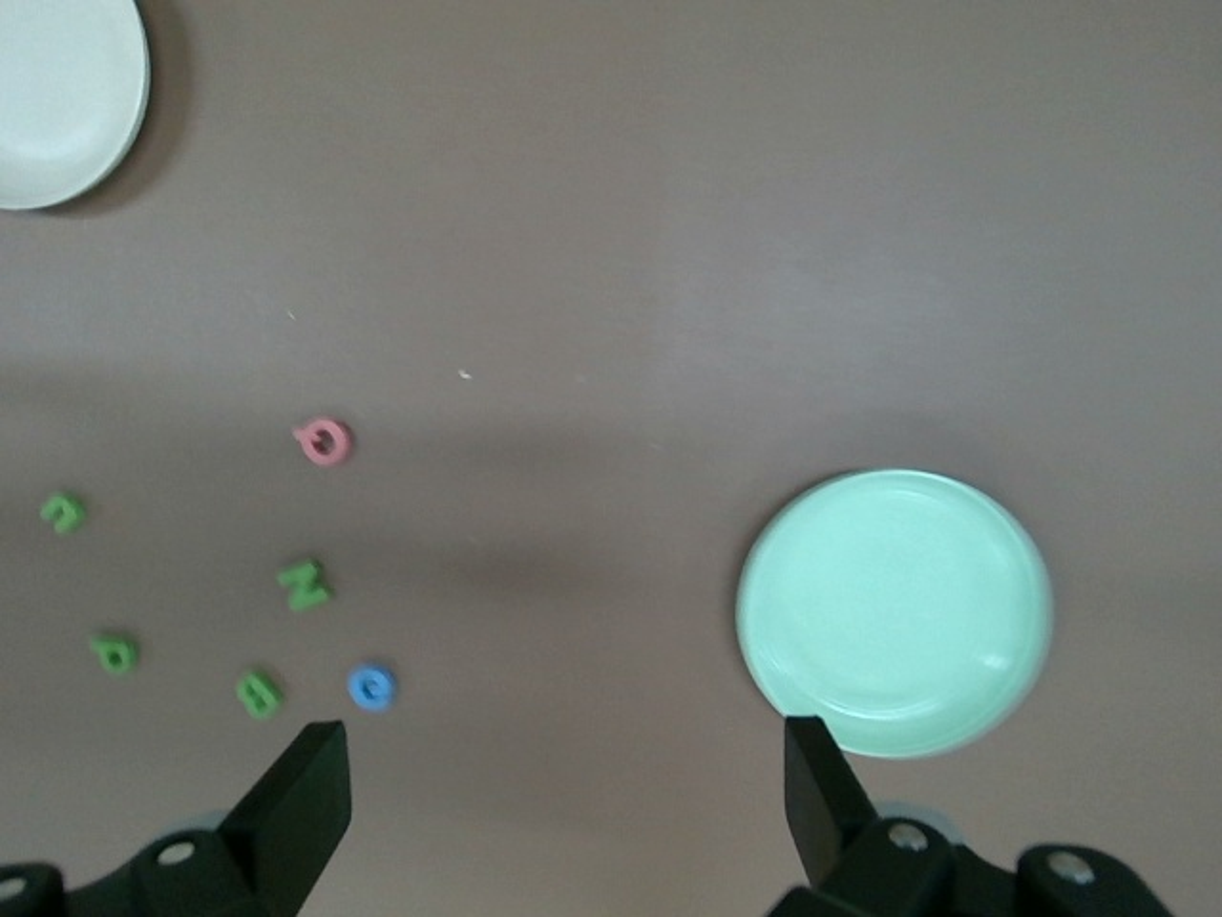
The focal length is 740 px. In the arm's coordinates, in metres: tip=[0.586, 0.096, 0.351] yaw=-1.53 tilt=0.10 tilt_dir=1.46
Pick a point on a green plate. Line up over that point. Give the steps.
Green plate: at (898, 597)
Where the gripper would land: (648, 495)
Error right in the picture ≈ 0.172 m
Error up in the picture ≈ -0.071 m
Picture right, in the arm's axes = (cos(yaw), sin(yaw)) = (cos(-1.53), sin(-1.53)) = (0.041, -0.999)
Picture up, in the arm's axes = (-sin(yaw), cos(yaw)) = (0.999, 0.041)
Move = error right · picture right + error up · picture up = 0.172 · (0.041, -0.999) + (-0.071) · (0.999, 0.041) = (-0.064, -0.175) m
New position = tip + move = (0.586, 0.096) + (-0.064, -0.175) = (0.522, -0.079) m
Distance to move = √((-0.064)² + (-0.175)²) = 0.186 m
Lined up already (within 0.02 m)? 0.186 ≥ 0.02, so no
